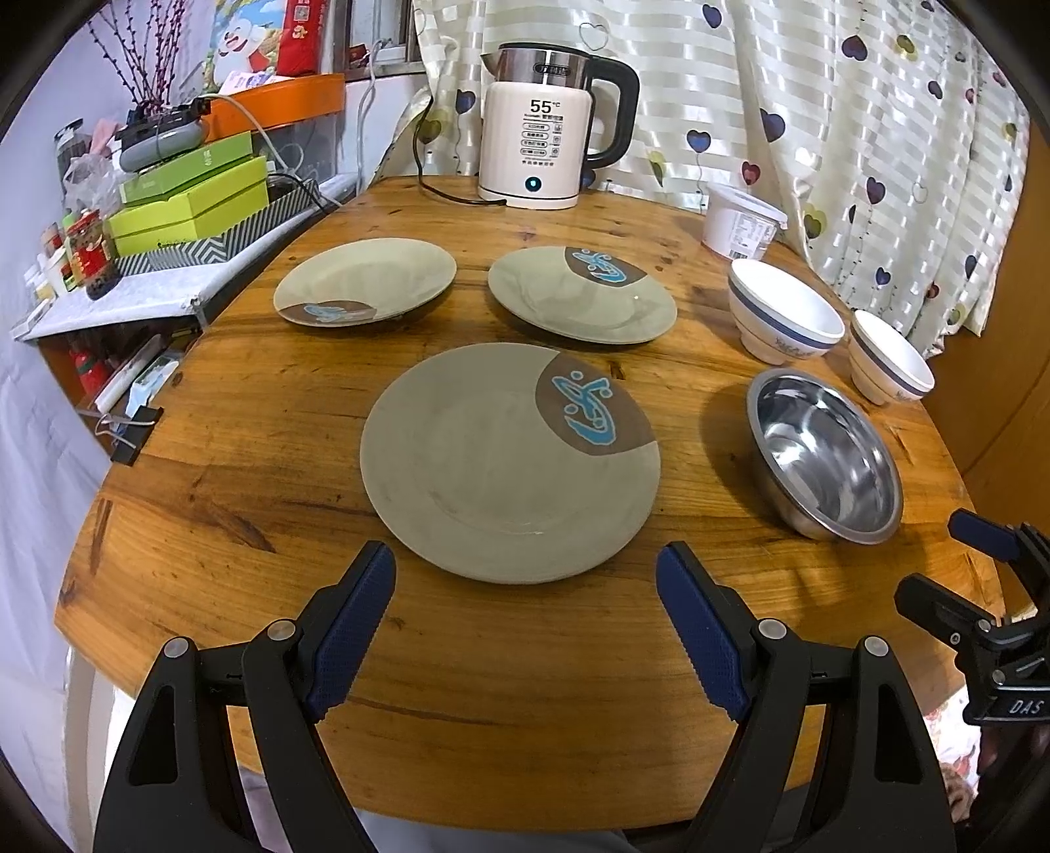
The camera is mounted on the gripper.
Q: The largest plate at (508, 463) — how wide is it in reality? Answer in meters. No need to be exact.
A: ~0.15 m
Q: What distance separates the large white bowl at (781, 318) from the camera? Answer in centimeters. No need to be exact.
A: ~24 cm
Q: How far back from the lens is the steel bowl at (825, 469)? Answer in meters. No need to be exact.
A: ~0.22 m
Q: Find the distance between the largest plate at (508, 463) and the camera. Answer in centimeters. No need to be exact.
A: ~20 cm
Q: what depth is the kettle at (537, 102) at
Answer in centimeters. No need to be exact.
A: ~36 cm
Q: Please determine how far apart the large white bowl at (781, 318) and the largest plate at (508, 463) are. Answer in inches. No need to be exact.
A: ~9 in
